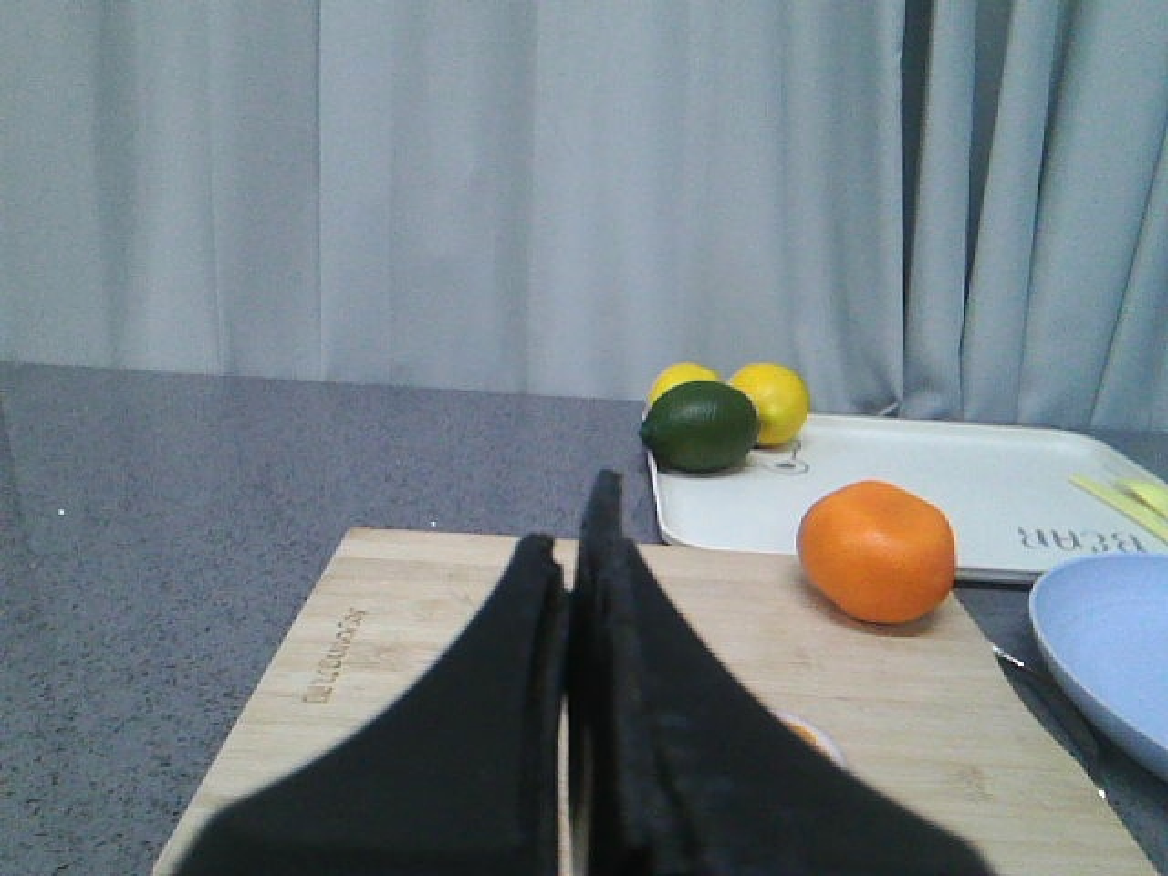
If motion from the orange at pixel (x=878, y=548)'s position to the dark green fruit at pixel (x=699, y=429)'s position continued one more equal step, would it end up to the right or left of the dark green fruit at pixel (x=699, y=429)?
Left
Suppose a robot drags the orange at pixel (x=878, y=548) a little to the right. Relative to the image, is that away from the centre or toward the centre?
Away from the centre
